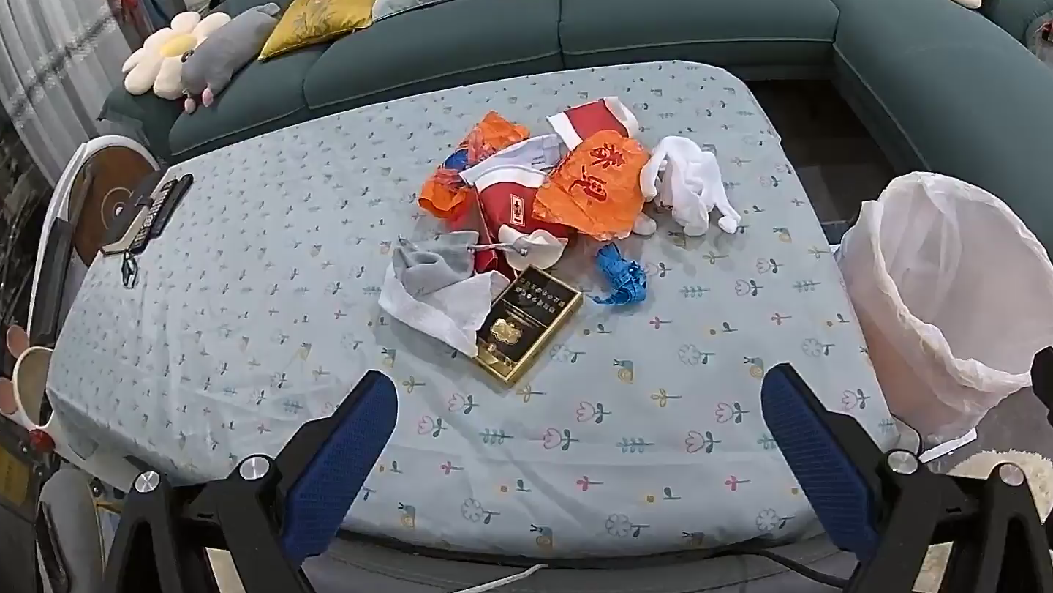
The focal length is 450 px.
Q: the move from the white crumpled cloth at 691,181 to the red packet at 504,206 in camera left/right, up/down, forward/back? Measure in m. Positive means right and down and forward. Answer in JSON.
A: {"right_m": -0.161, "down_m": 0.023, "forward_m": -0.008}
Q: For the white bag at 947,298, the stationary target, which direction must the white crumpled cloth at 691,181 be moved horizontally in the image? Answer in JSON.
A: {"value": "right"}
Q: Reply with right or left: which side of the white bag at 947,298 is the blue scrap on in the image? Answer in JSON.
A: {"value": "left"}
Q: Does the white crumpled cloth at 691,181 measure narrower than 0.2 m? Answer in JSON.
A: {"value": true}
